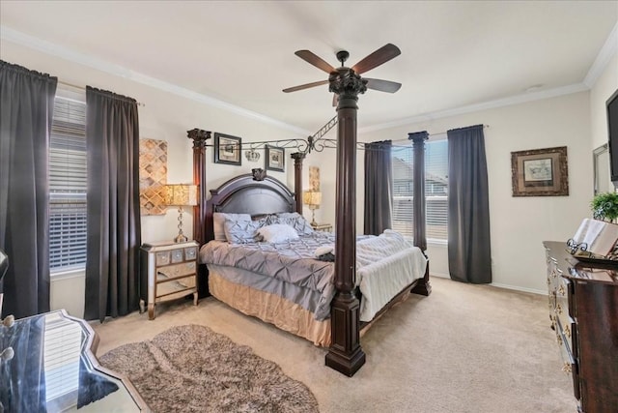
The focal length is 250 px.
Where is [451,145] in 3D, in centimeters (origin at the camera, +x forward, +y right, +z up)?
(412, 235, 100)

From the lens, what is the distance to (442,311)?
2943 millimetres

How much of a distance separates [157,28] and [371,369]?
3.34m

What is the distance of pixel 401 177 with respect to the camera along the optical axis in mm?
4793

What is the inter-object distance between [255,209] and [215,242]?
99 cm

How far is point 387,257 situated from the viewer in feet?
8.80

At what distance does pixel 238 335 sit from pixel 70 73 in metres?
3.15

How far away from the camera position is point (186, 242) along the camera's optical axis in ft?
10.2

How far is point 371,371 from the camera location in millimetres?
1912

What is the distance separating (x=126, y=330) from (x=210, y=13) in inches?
118

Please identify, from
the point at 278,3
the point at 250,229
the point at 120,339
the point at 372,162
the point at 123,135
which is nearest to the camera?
the point at 278,3

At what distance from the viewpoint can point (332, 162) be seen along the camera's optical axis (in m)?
5.76

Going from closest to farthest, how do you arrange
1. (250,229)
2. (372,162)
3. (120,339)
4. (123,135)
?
(120,339) < (123,135) < (250,229) < (372,162)

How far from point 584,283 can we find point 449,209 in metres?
2.99

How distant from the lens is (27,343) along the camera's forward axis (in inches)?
56.8

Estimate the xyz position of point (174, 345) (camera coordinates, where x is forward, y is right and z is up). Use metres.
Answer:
(2.20, -1.19, -1.23)

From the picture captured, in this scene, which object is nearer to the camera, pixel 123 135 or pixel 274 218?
pixel 123 135

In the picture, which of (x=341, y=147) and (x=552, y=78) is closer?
(x=341, y=147)

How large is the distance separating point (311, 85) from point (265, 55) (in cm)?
68

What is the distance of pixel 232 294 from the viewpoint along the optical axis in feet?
9.71

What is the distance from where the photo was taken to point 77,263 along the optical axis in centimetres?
264

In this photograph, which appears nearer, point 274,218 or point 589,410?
point 589,410

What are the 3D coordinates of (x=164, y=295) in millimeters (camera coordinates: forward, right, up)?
(2826, -1636, -1007)
